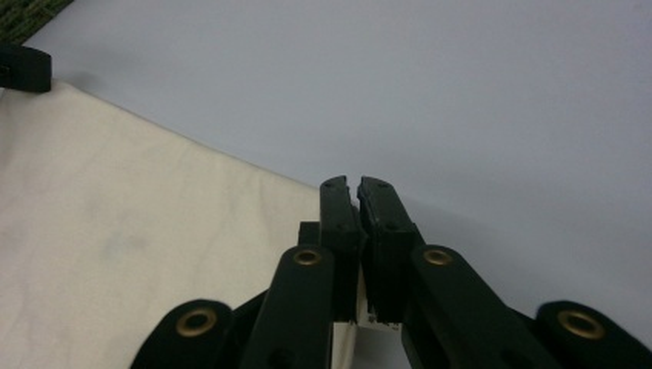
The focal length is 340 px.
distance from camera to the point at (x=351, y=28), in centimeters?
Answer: 20.2 cm.
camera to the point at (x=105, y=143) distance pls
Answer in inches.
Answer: 7.9 in.
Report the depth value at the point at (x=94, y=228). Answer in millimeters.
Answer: 168 mm.
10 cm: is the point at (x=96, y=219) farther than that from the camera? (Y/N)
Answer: Y.
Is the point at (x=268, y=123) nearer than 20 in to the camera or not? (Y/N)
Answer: Y.
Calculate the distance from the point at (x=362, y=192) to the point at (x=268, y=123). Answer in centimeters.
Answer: 9.6 cm.
